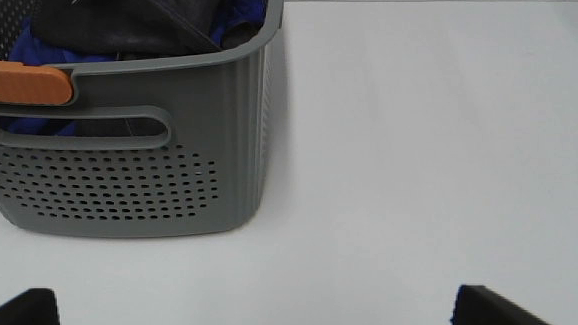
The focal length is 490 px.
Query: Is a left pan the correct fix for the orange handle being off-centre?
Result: yes
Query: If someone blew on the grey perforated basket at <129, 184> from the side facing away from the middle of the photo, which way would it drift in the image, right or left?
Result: right
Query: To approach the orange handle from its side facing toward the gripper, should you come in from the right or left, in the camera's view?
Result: right
